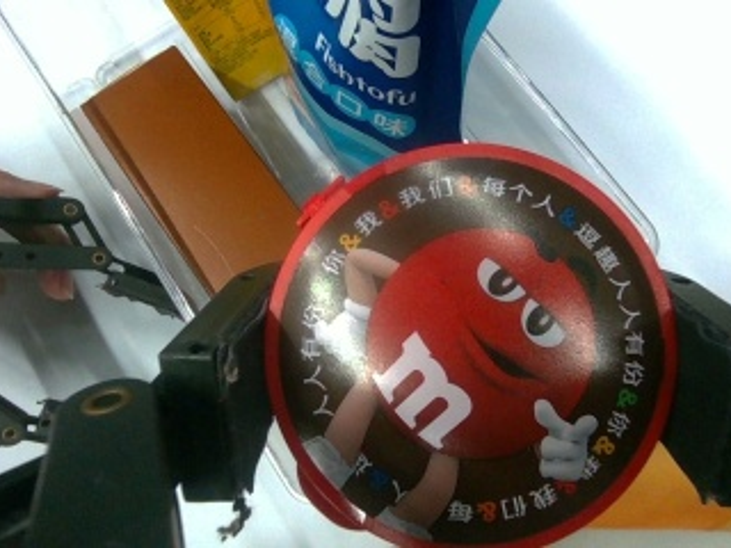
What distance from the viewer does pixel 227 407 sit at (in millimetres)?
71

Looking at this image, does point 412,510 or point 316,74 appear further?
point 316,74

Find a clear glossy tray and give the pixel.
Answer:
(563,126)

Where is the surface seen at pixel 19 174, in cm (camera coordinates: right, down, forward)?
(-18.7, -5.4, 28.4)

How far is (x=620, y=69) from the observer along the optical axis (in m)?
0.27

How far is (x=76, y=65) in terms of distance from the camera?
29.5 centimetres

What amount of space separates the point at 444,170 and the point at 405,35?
0.06m

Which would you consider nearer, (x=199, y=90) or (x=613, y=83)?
(x=199, y=90)

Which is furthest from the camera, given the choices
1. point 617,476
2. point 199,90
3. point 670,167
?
point 670,167

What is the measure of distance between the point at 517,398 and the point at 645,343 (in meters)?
0.02

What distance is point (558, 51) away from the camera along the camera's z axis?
0.891 feet

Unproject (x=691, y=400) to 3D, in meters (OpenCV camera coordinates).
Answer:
(0.050, 0.020, 0.073)

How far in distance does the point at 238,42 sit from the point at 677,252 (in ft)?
0.79

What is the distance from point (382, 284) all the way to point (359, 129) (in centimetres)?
10.6

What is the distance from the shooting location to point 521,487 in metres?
0.08

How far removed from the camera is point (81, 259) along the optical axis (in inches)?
8.37

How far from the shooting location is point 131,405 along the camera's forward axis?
0.07m

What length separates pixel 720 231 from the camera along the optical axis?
244 mm
